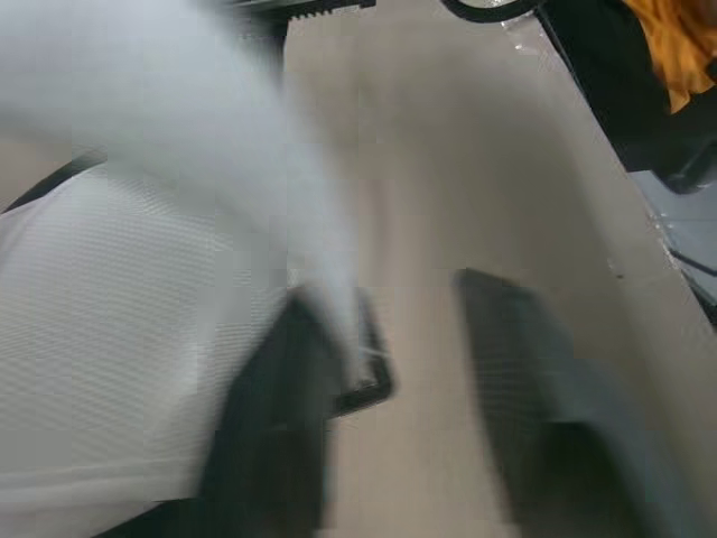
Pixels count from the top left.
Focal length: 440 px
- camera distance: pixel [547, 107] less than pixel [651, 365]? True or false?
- False
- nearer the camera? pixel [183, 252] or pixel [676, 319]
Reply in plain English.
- The nearer one is pixel [183, 252].
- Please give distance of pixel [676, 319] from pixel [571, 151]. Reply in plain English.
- approx 9 centimeters
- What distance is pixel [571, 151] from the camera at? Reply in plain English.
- 21 centimeters or so.
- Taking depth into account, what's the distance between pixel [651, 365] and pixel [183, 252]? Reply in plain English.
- It's about 16 centimeters.
